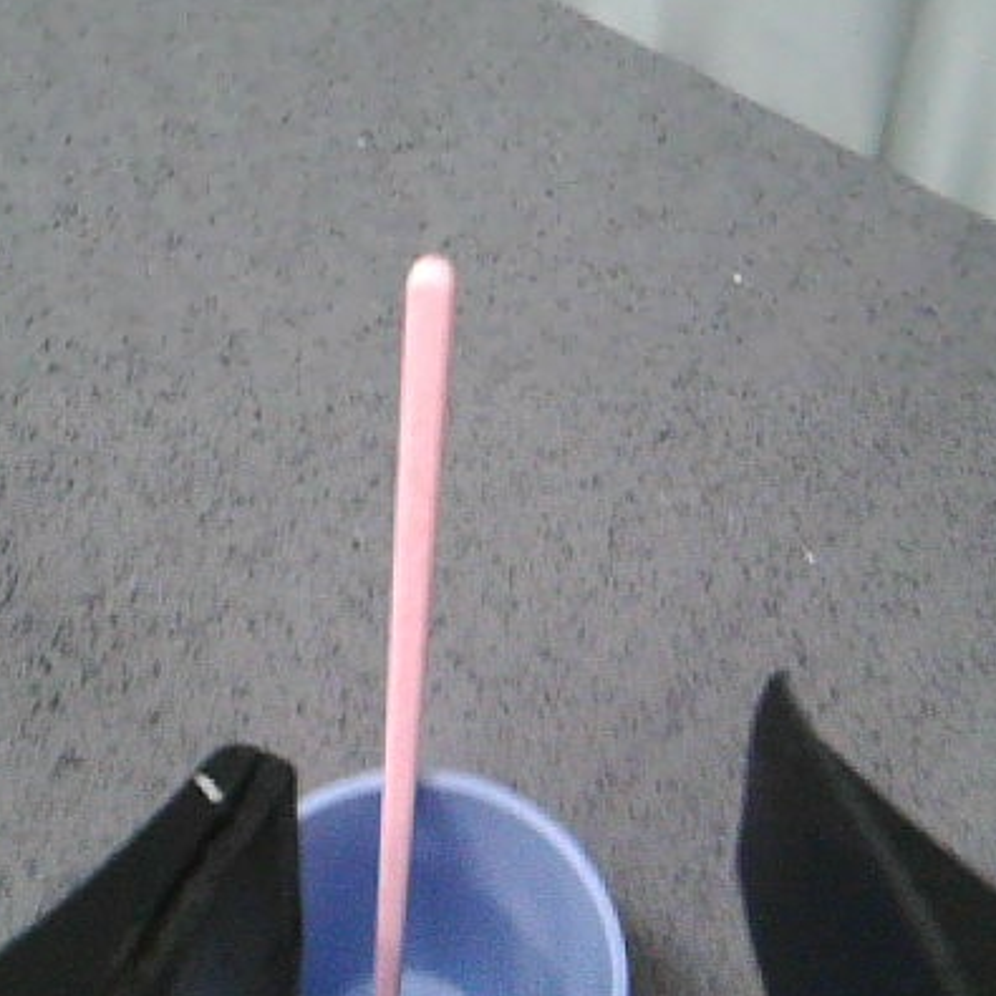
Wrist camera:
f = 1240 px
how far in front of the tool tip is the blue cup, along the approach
12.3 centimetres

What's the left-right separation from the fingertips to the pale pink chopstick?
1.1 centimetres left

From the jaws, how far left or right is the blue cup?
0.4 centimetres right

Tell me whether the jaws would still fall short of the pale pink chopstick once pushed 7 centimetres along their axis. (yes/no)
No

